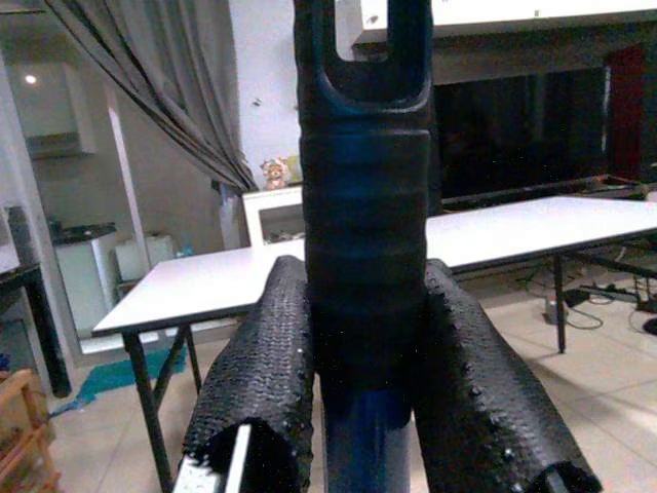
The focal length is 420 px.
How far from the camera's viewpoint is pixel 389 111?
6.4 cm

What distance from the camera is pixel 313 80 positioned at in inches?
2.65

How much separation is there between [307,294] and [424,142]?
0.117 ft

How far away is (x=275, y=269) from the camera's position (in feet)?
0.31

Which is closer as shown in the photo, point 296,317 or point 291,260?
point 296,317

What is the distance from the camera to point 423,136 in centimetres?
6.9

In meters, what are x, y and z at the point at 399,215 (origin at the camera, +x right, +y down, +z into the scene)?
(0.012, -0.004, 0.069)

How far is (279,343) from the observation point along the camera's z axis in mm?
65

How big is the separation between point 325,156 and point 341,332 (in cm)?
3.2

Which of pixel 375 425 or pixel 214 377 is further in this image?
pixel 375 425

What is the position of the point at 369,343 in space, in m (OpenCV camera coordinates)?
(0.007, 0.018, 0.075)

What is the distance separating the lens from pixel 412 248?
7.2 cm

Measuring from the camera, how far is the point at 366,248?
69 mm

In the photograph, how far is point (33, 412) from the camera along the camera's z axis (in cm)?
116.6

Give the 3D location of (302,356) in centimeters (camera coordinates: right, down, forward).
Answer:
(-0.4, 1.8, 6.4)

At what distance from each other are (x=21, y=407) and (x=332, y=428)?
1.42 meters

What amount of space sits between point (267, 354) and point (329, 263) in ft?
0.06

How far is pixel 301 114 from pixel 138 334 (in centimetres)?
89.2

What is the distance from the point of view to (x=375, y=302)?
2.83 inches

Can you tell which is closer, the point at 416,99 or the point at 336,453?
the point at 416,99

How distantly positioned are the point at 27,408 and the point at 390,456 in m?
1.43
